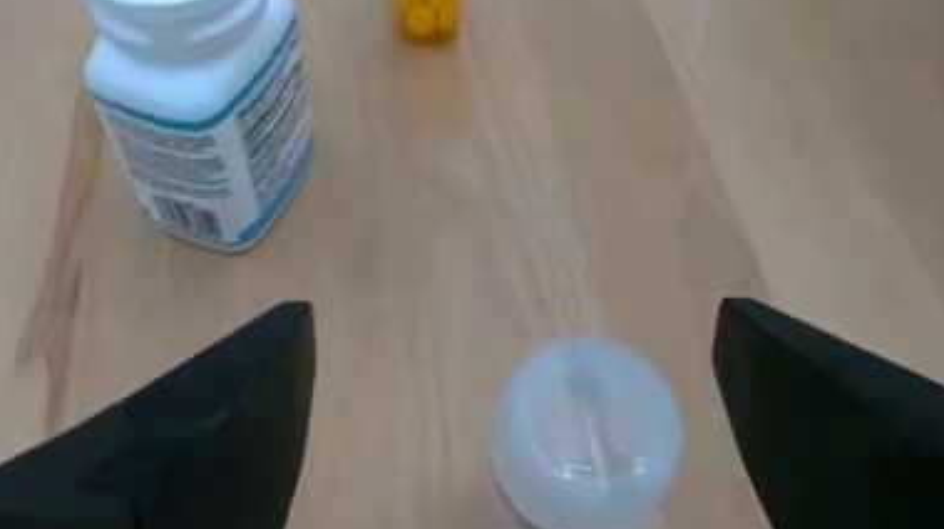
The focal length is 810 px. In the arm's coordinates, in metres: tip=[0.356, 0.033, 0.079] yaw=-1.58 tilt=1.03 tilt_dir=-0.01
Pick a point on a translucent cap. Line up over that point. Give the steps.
Translucent cap: pixel (585, 463)
Going straight down, the gripper lands at: (498, 442)
Offset right in the picture: about 0.015 m
Offset up in the picture: about -0.004 m
Picture right, in the arm's axes = (cos(yaw), sin(yaw)) = (cos(-1.58), sin(-1.58)) = (-0.009, -1.000)
Picture up, in the arm's axes = (-sin(yaw), cos(yaw)) = (1.000, -0.009)
Move = offset right * picture right + offset up * picture up = 0.015 * (-0.009, -1.000) + (-0.004) * (1.000, -0.009) = (-0.004, -0.015) m
New position = tip + move = (0.356, 0.033) + (-0.004, -0.015) = (0.352, 0.018) m
Distance to move = sqrt((-0.004)^2 + (-0.015)^2) = 0.016 m
Lined up to begin with (within 0.02 m)? 0.016 < 0.02, so yes
